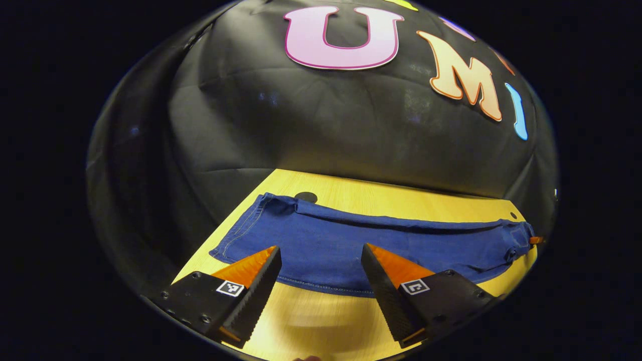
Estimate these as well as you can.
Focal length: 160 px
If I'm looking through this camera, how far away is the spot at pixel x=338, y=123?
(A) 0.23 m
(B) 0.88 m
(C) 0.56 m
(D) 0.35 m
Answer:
D
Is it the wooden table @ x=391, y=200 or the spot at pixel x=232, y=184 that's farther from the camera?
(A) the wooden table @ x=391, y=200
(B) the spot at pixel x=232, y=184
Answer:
B
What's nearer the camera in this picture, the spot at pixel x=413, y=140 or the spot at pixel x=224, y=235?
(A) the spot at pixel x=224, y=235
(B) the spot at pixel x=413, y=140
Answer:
A
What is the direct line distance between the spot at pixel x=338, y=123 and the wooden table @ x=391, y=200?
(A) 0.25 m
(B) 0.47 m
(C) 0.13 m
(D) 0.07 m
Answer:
A
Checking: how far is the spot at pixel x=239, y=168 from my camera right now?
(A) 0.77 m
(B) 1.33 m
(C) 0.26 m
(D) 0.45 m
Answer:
D
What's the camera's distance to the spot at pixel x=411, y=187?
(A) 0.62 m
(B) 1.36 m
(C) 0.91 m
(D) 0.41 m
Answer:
D
